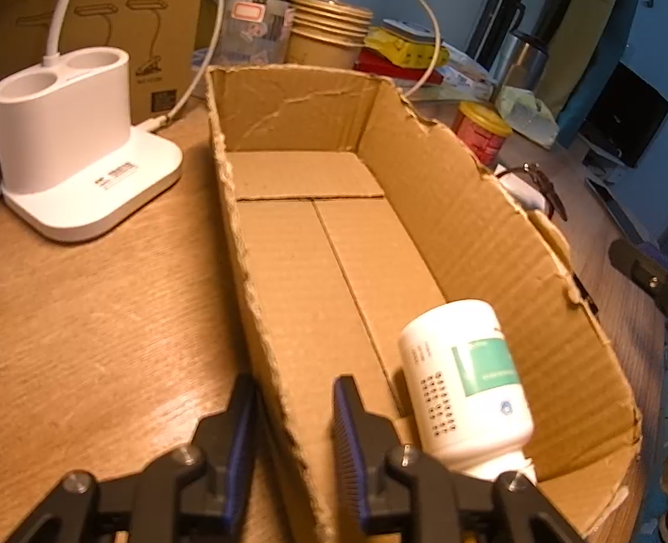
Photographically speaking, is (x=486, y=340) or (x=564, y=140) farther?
(x=564, y=140)

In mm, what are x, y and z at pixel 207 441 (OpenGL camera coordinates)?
(-31, -42, -80)

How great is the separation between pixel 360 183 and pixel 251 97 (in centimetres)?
9.2

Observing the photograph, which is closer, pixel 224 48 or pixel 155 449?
pixel 155 449

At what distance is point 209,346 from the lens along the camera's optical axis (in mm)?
142

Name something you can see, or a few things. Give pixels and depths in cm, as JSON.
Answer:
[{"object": "white bottle", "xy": [465, 382], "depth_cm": 11.1}, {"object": "open cardboard box", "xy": [471, 221], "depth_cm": 17.9}]

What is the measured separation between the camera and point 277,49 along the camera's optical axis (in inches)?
9.57

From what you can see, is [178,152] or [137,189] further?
[178,152]

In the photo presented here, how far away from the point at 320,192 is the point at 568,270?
0.15 metres

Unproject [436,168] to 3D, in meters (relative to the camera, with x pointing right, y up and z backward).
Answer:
(0.060, 0.059, -0.200)

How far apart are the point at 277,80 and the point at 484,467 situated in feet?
0.75

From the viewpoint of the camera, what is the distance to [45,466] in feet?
0.28

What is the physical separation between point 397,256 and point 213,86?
14.7 centimetres

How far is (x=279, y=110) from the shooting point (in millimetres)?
221

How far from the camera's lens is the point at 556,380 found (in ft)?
0.43

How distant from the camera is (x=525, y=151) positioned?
0.47 metres

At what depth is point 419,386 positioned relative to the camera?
0.406 ft

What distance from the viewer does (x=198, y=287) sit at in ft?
0.52
